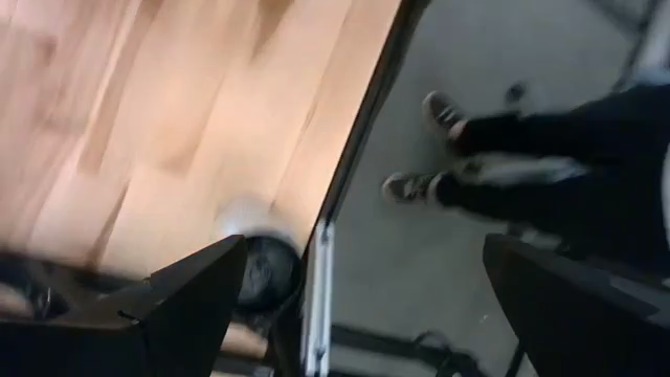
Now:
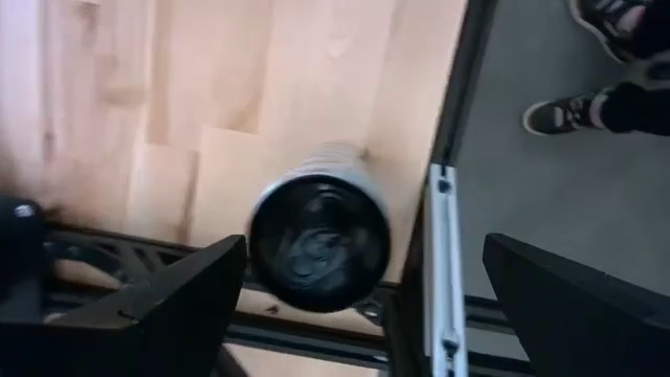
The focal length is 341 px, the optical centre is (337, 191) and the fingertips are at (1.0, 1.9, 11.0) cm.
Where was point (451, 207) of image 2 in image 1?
[328, 256]
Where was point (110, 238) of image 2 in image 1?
[10, 252]
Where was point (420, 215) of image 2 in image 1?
[305, 258]
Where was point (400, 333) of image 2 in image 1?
[282, 344]
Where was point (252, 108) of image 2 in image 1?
[189, 155]
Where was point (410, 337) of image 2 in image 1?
[290, 348]
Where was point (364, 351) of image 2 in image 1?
[246, 367]
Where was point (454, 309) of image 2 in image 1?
[324, 327]
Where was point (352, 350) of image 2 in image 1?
[236, 366]
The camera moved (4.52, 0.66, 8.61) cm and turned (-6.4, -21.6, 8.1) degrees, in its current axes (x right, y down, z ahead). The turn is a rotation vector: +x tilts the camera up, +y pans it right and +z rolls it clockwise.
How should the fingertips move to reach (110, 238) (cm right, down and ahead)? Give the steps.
In image 1: (10, 252)
Lens distortion: small
Without the rotation = (10, 252) rotated by (6.4, 21.6, -8.1) degrees = (207, 231)
Parallax in x = 207 - 110 = 97 px
Pixels from centre = 207 - 337 = -130 px
Depth = (focal length * move right - pixels from centre * move ahead) / parallax = (341 * 4.52 - (-130) * 8.61) / 97 = (1541.32 - (-1119.3)) / 97 = 2660.62 / 97 = 27.4 cm
Right of the camera ~ -18.5 cm
Down from the camera ~ 3.8 cm
From the fingertips = (right, down, depth) - fingertips = (-18.5, 3.8, 27.4) - (1.0, 1.9, 11.0) = (-19.5, 1.9, 16.4) cm
Between the fingers? no
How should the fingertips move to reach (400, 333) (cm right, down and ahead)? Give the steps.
In image 1: (282, 344)
Lens distortion: small
Without the rotation = (282, 344) rotated by (6.4, 21.6, -8.1) degrees = (431, 300)
Parallax in y = 300 - 333 = -33 px
Pixels from centre = 300 - 191 = 109 px
Depth = (focal length * move down - pixels from centre * move ahead) / parallax = (341 * 0.66 - 109 * 8.61) / (-33) = (225.06 - 938.49) / (-33) = -713.43 / (-33) = 21.6 cm
Right of the camera = (x - centre x) * depth / focal length = (400 - 337) * 21.6 / 341 = 4.0 cm
Down from the camera = (y - centre y) * depth / focal length = (333 - 191) * 21.6 / 341 = 9.0 cm
From the fingertips = (right, down, depth) - fingertips = (4.0, 9.0, 21.6) - (1.0, 1.9, 11.0) = (3.0, 7.1, 10.6) cm
Between the fingers? no
